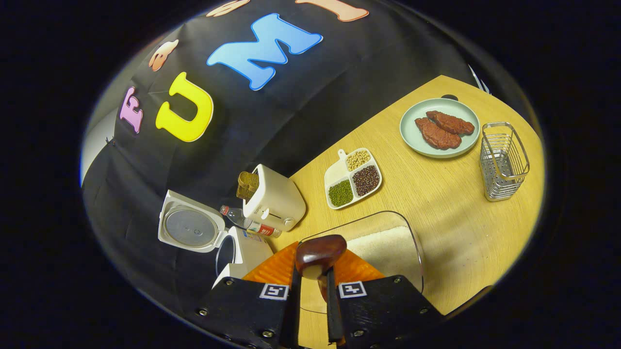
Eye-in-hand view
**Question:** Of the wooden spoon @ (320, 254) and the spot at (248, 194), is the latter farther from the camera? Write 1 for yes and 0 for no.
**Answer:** 1

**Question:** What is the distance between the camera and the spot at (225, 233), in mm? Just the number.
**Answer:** 449

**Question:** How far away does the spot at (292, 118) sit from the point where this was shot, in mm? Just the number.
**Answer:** 537

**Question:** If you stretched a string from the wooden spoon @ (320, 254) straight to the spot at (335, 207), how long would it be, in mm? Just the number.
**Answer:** 306

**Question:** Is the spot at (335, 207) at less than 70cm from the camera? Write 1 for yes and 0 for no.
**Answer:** 1

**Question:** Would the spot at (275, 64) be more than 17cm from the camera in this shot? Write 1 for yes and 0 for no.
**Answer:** 1

